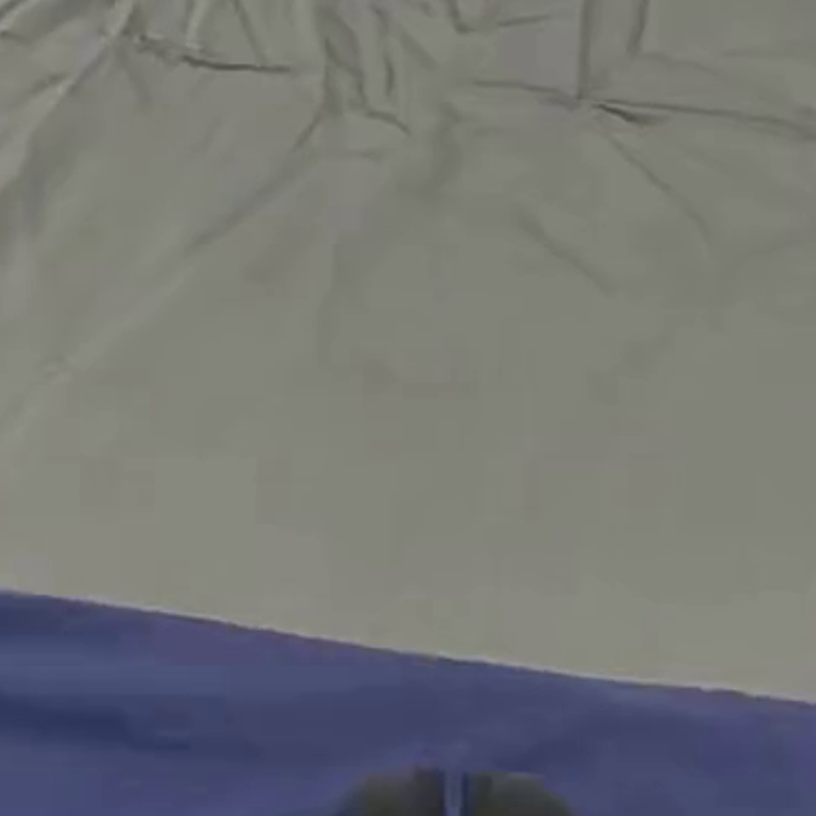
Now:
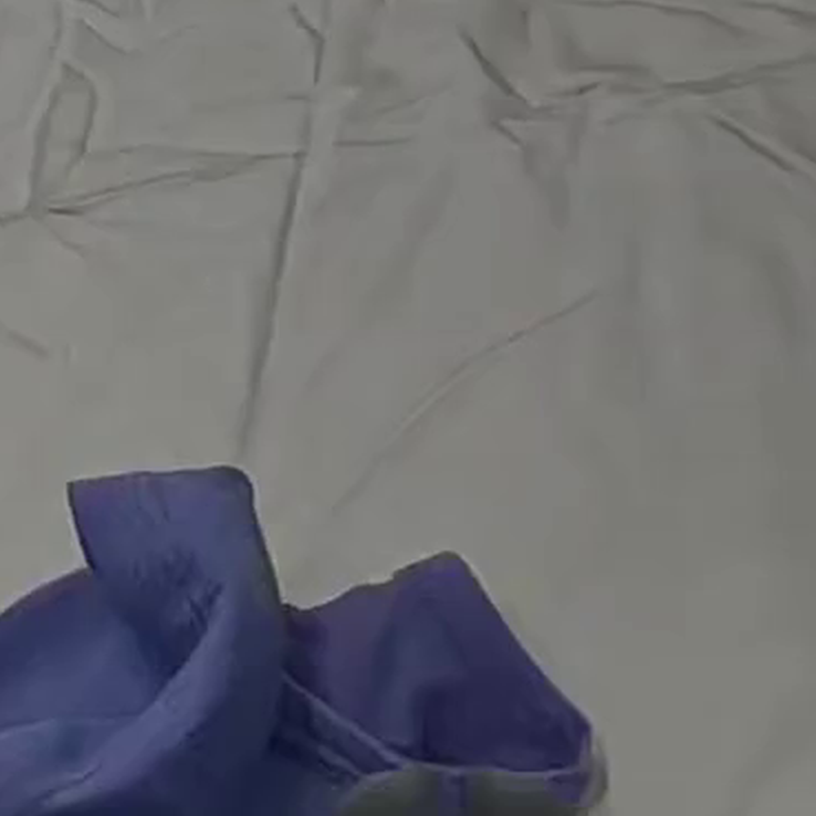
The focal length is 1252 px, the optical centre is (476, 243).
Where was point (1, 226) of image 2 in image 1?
[538, 103]
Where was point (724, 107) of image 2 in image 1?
out of view
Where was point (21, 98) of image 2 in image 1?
out of view
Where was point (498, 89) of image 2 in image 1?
out of view
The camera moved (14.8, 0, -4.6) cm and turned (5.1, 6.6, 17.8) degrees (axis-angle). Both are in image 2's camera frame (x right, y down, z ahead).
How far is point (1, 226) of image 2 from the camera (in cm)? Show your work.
In image 1: (538, 103)
Lens distortion: too large to triangulate
Estimated depth ≈ 46.3 cm
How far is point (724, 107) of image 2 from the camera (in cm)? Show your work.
In image 1: out of view, so can't triangulate
Estimated depth ≈ 40.0 cm
